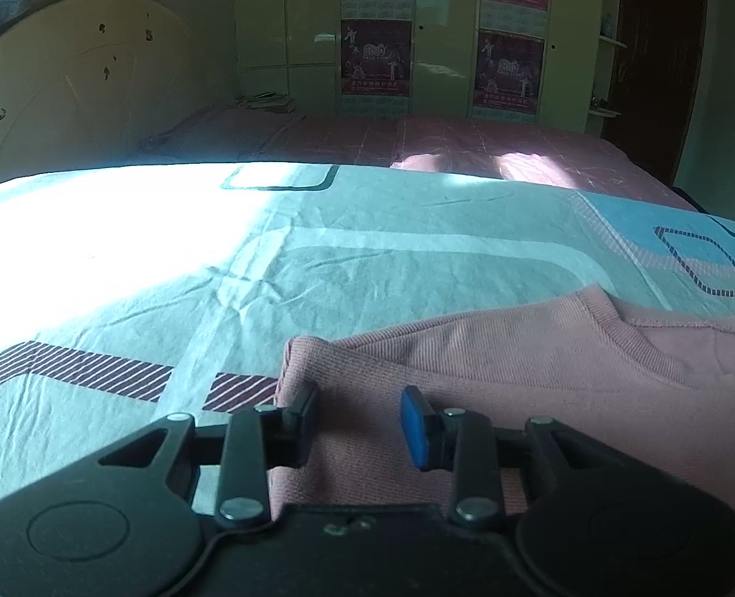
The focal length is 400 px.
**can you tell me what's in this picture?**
a dark two-fingered gripper is in front of a pink ribbed garment lying on a turquoise patterned bed sheet, with a pink-covered surface and pale green cabinets with posters behind it.

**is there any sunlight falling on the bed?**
yes, bright sunlight is hitting the left side of the bed.

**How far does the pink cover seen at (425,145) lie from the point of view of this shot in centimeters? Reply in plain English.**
The camera sees the pink cover seen at (425,145) at a depth of 120.3 cm.

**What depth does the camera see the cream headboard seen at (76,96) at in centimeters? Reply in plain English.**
From where the picture was taken, the cream headboard seen at (76,96) is about 81.9 cm away.

